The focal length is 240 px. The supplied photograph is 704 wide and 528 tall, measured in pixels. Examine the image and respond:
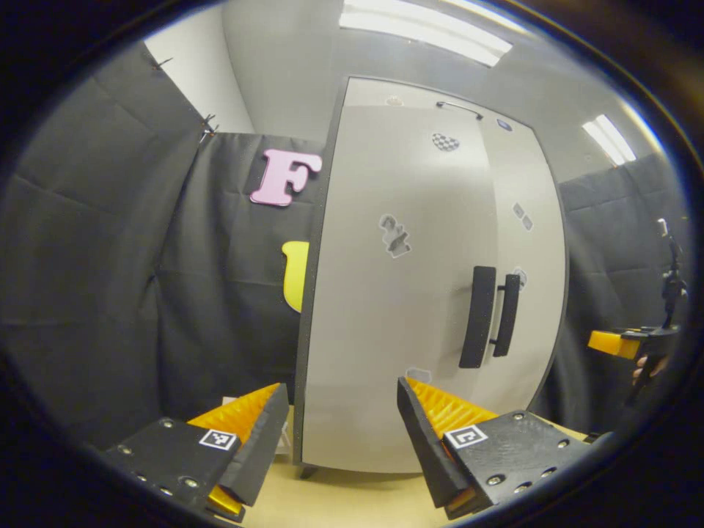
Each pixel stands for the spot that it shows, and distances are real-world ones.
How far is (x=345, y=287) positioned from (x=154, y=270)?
795 mm

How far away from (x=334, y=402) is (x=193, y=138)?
50.81 inches

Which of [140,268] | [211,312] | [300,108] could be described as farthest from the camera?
[300,108]

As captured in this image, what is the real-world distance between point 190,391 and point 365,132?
108.5cm

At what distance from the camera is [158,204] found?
63.9 centimetres

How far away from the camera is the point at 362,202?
1.105 feet

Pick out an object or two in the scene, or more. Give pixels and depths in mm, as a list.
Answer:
- tall pale shoe cabinet [408,183]: 335 mm

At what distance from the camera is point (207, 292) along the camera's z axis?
0.75m

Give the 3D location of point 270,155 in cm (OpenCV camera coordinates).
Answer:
(-38.3, -59.8, 96.5)

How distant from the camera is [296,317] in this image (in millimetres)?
866

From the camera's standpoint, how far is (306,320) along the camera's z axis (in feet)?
1.07

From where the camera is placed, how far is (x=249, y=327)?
2.604ft

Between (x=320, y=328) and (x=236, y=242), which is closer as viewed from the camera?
(x=320, y=328)

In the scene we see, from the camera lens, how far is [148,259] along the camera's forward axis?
2.000 feet

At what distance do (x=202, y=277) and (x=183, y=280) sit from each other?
0.08 meters

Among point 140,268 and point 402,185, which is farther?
point 140,268

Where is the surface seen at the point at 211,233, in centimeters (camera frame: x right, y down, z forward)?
(-55.5, -14.0, 80.5)

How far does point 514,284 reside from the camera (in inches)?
12.20
